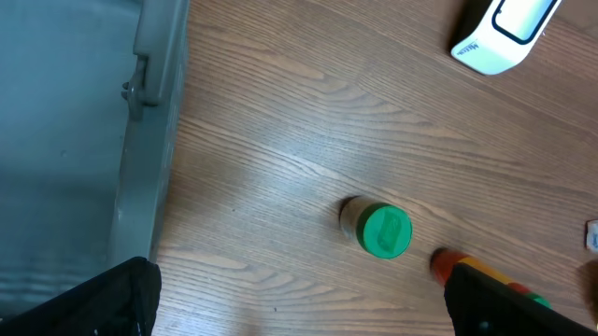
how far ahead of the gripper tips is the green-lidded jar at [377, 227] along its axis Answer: 0.223 meters.
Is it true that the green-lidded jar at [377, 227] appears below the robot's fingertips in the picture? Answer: No.
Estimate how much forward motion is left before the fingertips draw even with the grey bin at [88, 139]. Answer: 0.267 meters.
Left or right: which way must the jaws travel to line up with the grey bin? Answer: Left.
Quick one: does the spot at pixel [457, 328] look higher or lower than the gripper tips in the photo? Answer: Lower.
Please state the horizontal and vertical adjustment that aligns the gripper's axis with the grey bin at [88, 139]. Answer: Left 0.254 meters, down 0.054 meters.
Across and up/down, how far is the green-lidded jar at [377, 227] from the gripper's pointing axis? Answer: Right 0.091 meters, down 0.149 meters.
